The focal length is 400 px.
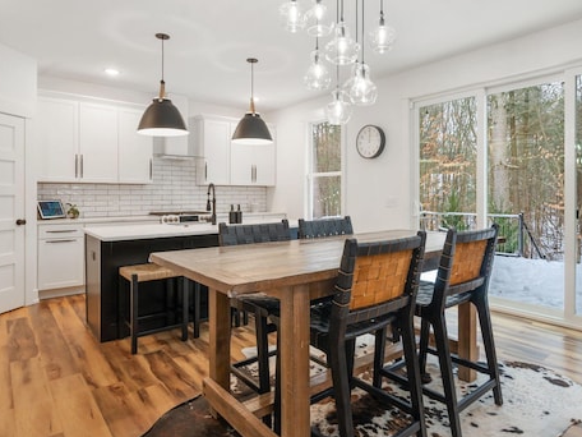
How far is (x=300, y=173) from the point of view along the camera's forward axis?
6138mm

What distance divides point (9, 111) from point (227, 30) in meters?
2.34

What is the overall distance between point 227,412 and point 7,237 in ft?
11.2

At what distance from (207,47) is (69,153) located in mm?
2193

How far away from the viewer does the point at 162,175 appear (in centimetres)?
582

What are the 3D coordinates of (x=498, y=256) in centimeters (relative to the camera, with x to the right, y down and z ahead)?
(218, 39, 402)

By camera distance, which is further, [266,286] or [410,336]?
[410,336]

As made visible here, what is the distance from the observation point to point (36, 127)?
455 centimetres

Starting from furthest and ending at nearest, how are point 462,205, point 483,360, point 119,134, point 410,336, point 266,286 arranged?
point 119,134 > point 462,205 > point 483,360 > point 410,336 > point 266,286

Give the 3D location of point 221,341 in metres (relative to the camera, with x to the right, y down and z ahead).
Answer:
(-0.35, 0.62, 2.08)

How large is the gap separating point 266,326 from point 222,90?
4.07 m

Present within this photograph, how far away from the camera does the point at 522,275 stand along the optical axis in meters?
3.96

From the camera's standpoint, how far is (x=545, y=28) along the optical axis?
3.24 meters

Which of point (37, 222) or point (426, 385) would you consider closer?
point (426, 385)

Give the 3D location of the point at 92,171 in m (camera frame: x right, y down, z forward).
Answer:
(-2.40, -0.58, 4.98)

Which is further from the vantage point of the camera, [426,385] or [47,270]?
[47,270]

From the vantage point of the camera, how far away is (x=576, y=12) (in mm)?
2922

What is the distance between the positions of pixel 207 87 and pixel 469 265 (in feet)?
14.2

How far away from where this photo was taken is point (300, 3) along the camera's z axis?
2.93m

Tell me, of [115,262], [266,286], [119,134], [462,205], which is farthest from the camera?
[119,134]

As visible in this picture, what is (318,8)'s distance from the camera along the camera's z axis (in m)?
2.00

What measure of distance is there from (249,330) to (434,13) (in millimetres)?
3072

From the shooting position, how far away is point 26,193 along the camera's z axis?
428 centimetres
